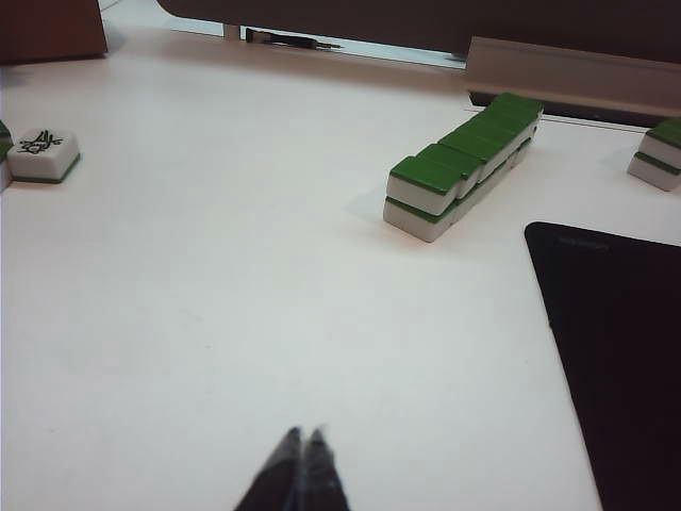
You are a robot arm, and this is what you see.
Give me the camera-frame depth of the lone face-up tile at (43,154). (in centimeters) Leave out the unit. 34.2
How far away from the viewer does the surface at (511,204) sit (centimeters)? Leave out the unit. 40.8
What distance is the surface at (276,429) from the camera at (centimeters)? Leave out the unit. 22.2
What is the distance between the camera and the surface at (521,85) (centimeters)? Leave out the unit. 64.8
